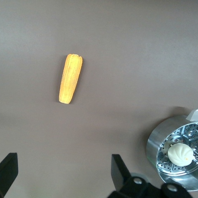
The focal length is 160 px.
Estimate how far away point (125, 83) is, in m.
0.529
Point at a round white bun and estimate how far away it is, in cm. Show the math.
Location: (180, 154)
Endpoints: (174, 164), (186, 145)
Size in the image = √((186 − 174)² + (164 − 145)²) = 22 px
True size ≈ 7.9 cm
Distance = focal length × true size / size in the image = 160 × 7.9 / 22 = 57.5 cm
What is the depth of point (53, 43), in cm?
50.1
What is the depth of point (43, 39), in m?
0.498
